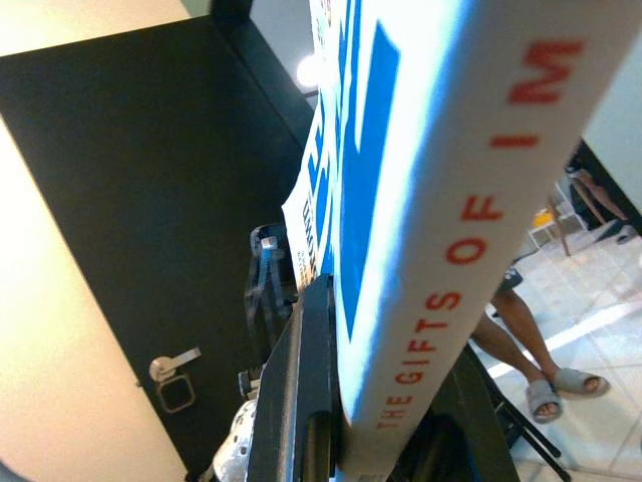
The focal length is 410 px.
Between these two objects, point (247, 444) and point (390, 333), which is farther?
point (247, 444)

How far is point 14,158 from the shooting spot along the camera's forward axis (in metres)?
0.968

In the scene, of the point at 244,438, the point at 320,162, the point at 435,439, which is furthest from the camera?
the point at 244,438

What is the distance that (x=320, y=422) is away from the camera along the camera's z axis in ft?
0.200

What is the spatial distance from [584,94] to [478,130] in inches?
0.43

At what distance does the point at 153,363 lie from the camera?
914mm

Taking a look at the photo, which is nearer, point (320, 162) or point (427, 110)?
point (427, 110)

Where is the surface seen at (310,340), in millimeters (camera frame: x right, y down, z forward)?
(-2, 19, 72)

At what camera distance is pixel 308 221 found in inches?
5.24

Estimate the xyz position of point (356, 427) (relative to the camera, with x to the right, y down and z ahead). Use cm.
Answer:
(0.6, 3.0, 6.4)

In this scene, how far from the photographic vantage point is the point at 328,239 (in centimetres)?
10.5

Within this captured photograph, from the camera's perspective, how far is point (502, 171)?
44 mm

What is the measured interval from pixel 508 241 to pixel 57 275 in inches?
42.55

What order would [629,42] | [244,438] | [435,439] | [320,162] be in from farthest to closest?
[244,438] > [320,162] > [435,439] > [629,42]

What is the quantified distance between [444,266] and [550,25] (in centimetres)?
2.7

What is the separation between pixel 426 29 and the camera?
4.2 cm

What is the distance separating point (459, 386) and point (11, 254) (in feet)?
3.633

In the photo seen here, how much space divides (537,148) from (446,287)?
0.019 meters

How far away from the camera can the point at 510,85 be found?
1.60 inches

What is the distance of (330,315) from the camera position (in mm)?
78

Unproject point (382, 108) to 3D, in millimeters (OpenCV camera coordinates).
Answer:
(7, -15, 47)

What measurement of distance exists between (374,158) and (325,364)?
1.44 inches

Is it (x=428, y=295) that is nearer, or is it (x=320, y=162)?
(x=428, y=295)
